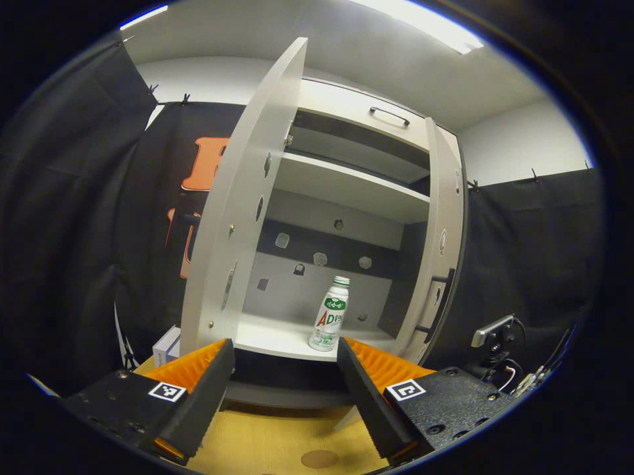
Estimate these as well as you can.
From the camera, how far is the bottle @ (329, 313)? 16.5 inches
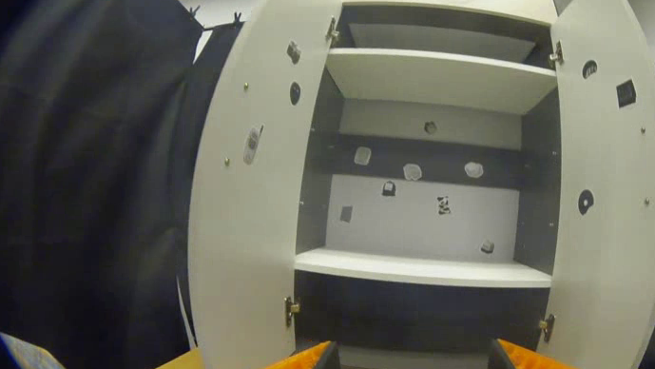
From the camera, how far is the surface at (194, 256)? 10.1 inches
